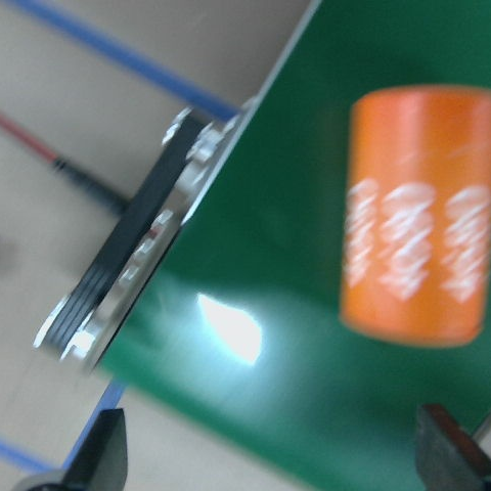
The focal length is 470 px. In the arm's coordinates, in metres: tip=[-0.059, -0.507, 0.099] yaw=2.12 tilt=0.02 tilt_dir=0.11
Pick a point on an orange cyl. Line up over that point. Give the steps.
Orange cyl: pixel (428, 142)
Going straight down, the gripper lands at: (261, 374)
Gap right in the picture ≈ 0.052 m
Gap up in the picture ≈ 0.090 m
Picture right, in the arm's axes = (cos(yaw), sin(yaw)) = (cos(2.12), sin(2.12)) = (-0.522, 0.853)
Picture up, in the arm's axes = (-sin(yaw), cos(yaw)) = (-0.853, -0.522)
Move = gap right * picture right + gap up * picture up = 0.052 * (-0.522, 0.853) + 0.090 * (-0.853, -0.522) = (-0.104, -0.003) m
Target = tip + move = (-0.059, -0.507) + (-0.104, -0.003) = (-0.163, -0.510) m
Distance to move = sqrt((-0.104)^2 + (-0.003)^2) = 0.104 m
Lined up before moving (within 0.02 m)? 0.104 >= 0.02, so no
